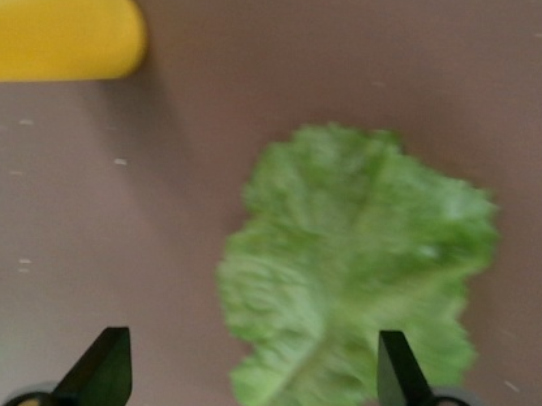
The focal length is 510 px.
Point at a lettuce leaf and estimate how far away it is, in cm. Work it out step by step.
Location: (358, 243)
Opposite edges: (222, 262), (462, 307)
Span in the image = √((462 - 222)² + (307 - 262)²) = 244 px
Actual span ≈ 10.3 cm
Distance from the camera = focal length · actual span / span in the image = 510 · 10.3 / 244 = 21.5 cm
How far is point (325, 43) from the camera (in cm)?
20.7
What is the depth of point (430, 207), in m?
0.19
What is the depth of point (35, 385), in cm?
39.7
